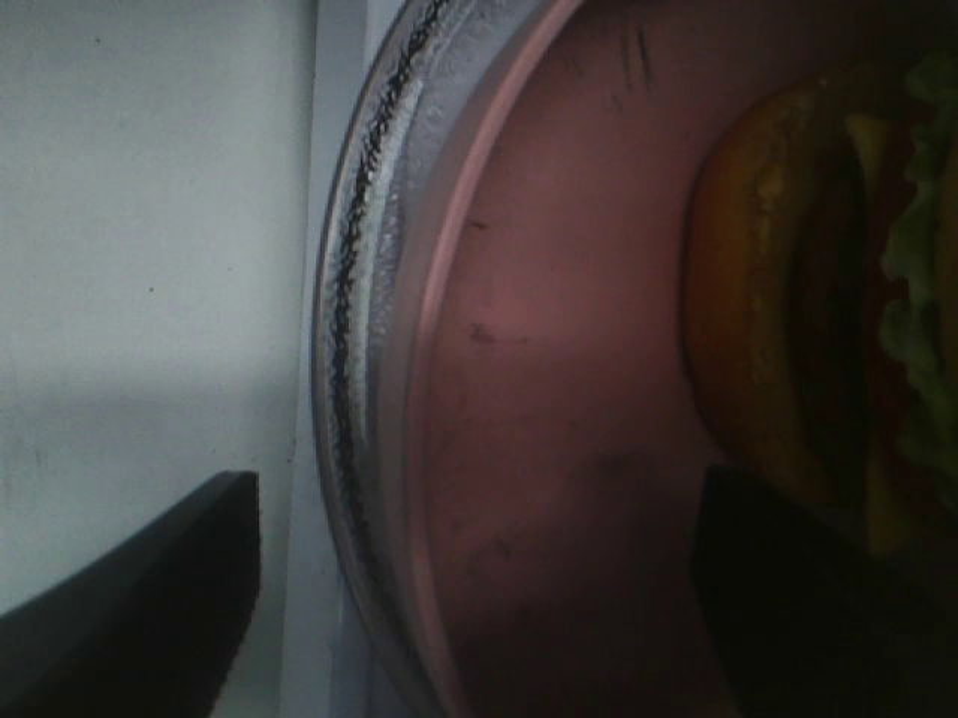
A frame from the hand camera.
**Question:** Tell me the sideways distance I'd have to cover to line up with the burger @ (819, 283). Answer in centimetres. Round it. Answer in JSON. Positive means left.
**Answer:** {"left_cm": -7}

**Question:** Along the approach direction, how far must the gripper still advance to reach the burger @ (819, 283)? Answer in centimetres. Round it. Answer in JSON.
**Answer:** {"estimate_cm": 5}

